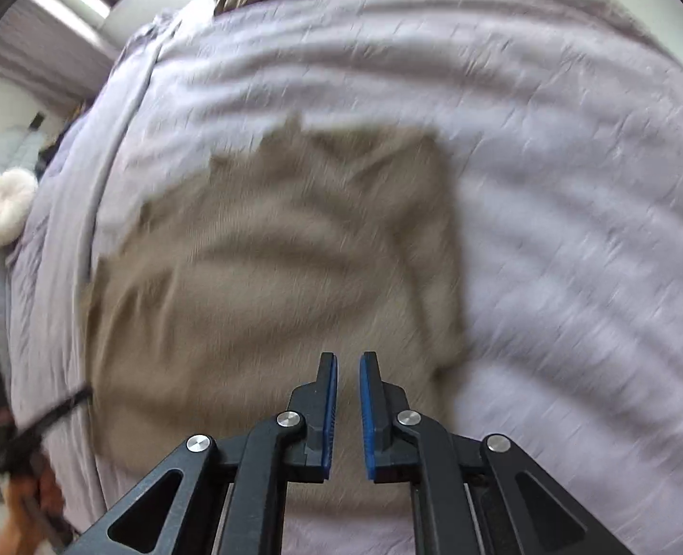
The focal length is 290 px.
**Find the distance between the spot at (392, 124) and the camera.**
20.4 cm

**farther from camera: the spot at (218, 239) or the sweater at (278, 267)?**
the spot at (218, 239)

**Is the spot at (515, 391) nearer the camera than the spot at (227, 387) is? Return a boolean.**
true

**Tell me the distance between the sweater at (278, 267) and the bedspread at (593, 248).**
20.4 cm

**How much distance separates the camera from the bedspread at (593, 248)?**
13.2 cm

**ok so the spot at (333, 281) and the spot at (259, 84), which one is further away from the camera in this shot**
the spot at (259, 84)

**please estimate depth for the spot at (345, 119)**
22.0 cm

**how far between the spot at (218, 239) and the spot at (333, 281)**
10.8 cm

